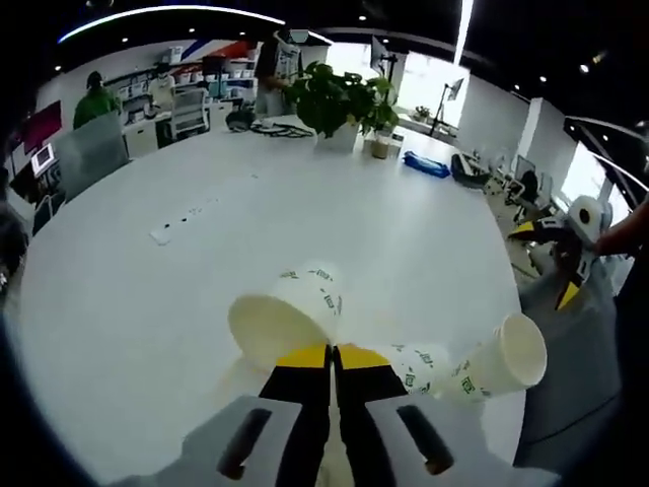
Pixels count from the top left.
Operator: How far from the camera would you say the paper cup at <287, 314> is? Tell me briefly.
Robot: Approximately 110 millimeters.
Operator: what is distance of the spot at pixel <269, 226> to the camera
Tell me briefly.
Robot: It's roughly 321 millimeters from the lens.
Operator: Depth check: is the spot at pixel <429, 79> in front of the spot at pixel <270, 327> from the camera's point of view? True or false?
Robot: false
